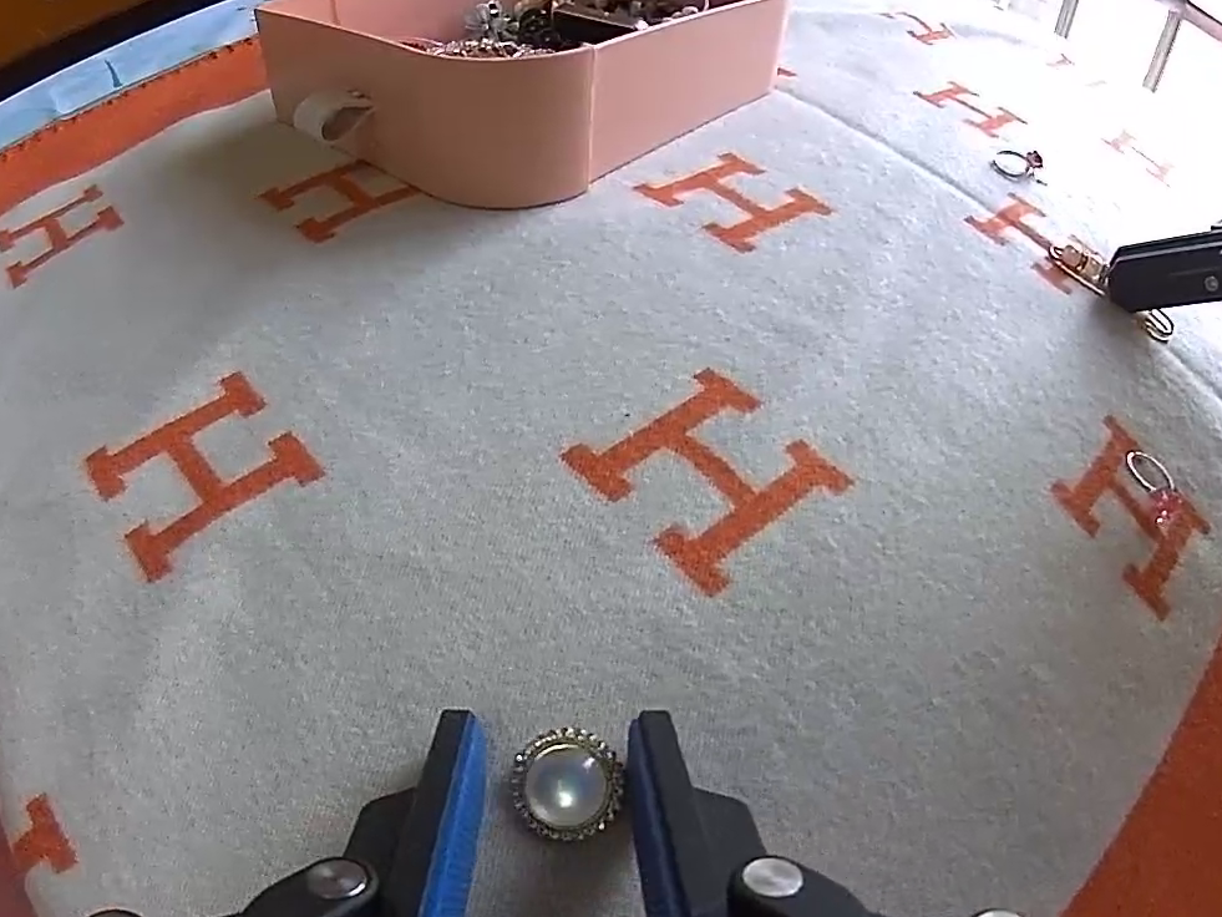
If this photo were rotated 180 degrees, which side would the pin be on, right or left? left
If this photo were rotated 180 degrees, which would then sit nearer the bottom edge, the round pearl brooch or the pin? the pin
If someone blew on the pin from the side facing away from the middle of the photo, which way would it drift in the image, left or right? left
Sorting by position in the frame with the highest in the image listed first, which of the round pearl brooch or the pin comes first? the pin
